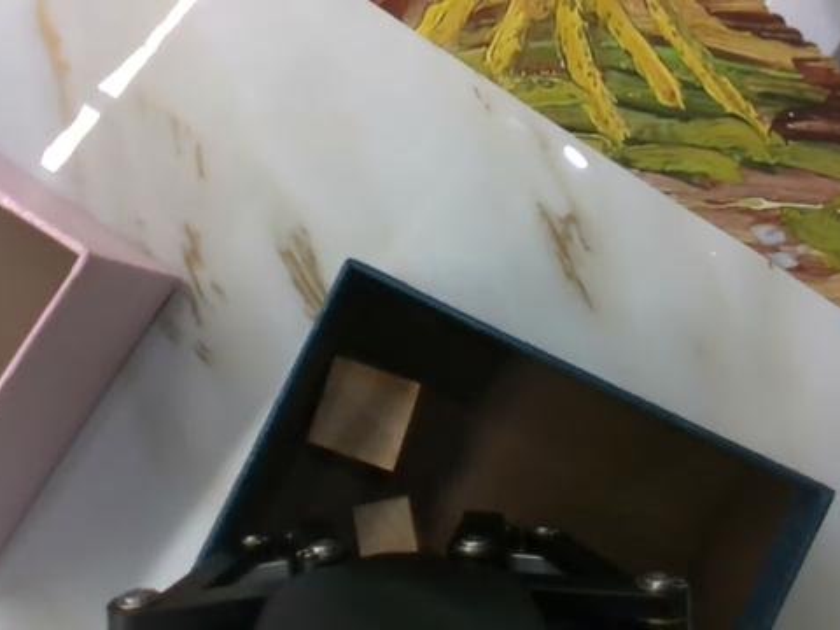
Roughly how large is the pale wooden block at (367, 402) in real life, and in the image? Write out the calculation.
True span ≈ 3.0 cm
Endpoints: (350, 455), (379, 369)
Span in the image = √((379 − 350)² + (455 − 369)²) = 91 px
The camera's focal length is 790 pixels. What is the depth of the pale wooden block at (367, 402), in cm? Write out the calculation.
Depth = focal length × true span ÷ span in the image = 790 × 3.0 ÷ 91 = 26.0 cm
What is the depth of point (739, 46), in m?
0.290
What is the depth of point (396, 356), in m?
0.287
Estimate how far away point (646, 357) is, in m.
0.285
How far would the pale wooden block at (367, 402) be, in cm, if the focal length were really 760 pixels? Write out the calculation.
Depth = focal length × true span ÷ span in the image = 760 × 3.0 ÷ 91 = 25.1 cm
